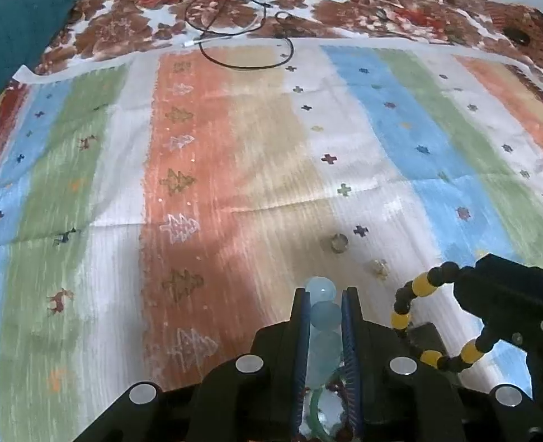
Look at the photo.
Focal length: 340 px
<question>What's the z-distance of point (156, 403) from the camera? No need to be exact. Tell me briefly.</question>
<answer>7 centimeters, roughly.</answer>
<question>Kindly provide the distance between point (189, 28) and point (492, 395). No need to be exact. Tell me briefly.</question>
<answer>Best guess: 77 centimeters.</answer>
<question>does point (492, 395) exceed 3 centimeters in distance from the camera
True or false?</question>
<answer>true</answer>
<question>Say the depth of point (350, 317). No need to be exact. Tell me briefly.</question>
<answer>About 10 centimeters from the camera.</answer>
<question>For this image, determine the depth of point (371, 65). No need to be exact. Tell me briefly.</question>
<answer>The camera is 59 centimeters from point (371, 65).</answer>
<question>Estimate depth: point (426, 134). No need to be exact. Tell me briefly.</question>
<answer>Point (426, 134) sits about 46 centimeters away.</answer>
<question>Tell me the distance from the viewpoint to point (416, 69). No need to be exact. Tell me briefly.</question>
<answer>60 centimeters.</answer>
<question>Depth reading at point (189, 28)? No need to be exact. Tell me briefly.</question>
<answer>Looks like 64 centimeters.</answer>
